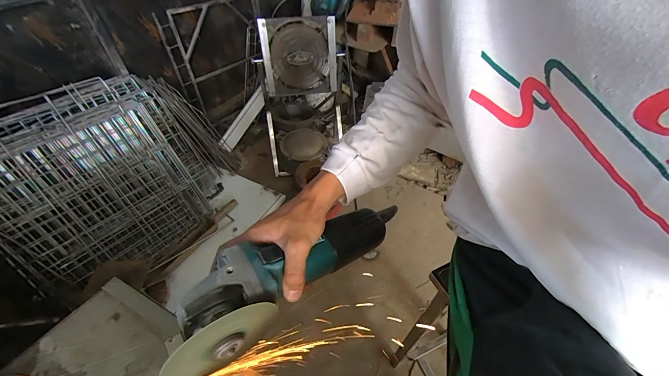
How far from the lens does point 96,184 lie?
3.028 ft

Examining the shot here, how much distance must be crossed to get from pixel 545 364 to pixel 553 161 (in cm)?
15.6

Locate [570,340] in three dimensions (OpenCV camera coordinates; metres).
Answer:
(0.181, 0.117, 0.221)

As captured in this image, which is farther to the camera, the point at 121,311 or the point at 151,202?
the point at 151,202

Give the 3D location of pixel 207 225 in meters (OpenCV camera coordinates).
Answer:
(-0.514, 0.152, 1.167)

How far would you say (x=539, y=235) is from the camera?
229 mm

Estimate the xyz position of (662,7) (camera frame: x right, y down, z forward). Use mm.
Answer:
(141, -77, 124)

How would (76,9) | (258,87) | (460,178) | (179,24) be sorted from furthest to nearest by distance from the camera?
(258,87) > (179,24) > (76,9) > (460,178)

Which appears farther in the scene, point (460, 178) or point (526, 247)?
point (460, 178)

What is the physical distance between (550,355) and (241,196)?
1217mm

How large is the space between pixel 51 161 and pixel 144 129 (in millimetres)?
271

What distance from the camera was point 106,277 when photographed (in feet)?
2.776

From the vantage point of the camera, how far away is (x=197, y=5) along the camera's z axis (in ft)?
4.029

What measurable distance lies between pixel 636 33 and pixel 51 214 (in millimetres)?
1224

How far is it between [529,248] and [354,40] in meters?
1.202

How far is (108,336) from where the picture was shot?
356mm

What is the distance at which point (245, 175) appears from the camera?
141.3 cm

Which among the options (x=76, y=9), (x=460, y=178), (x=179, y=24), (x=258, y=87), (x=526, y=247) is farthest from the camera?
(x=258, y=87)

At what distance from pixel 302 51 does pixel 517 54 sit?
3.508 feet

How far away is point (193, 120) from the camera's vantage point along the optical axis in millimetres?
1177

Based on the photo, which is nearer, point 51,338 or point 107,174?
point 51,338

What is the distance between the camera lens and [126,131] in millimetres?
970

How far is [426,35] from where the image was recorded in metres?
0.245
